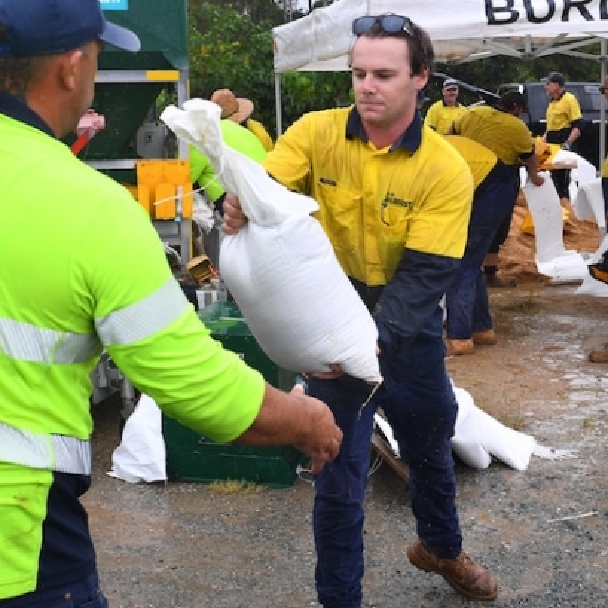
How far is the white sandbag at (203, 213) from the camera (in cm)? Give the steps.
Edge pixels: (199, 190), (199, 229)
Real span: about 27.4 cm
Span in the image = 229 - 190 = 39 px
Focal length: about 1060 px
Distance = focal length * real span / span in the image = 1060 * 27.4 / 39 = 744.7 cm
